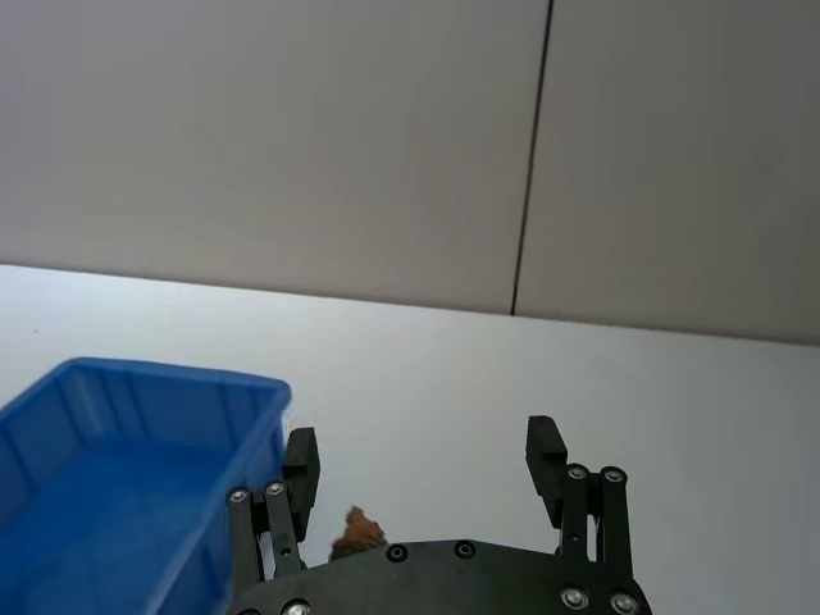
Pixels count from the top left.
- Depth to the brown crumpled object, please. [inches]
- 10.2 inches
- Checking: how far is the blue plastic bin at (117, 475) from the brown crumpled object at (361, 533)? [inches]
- 8.4 inches
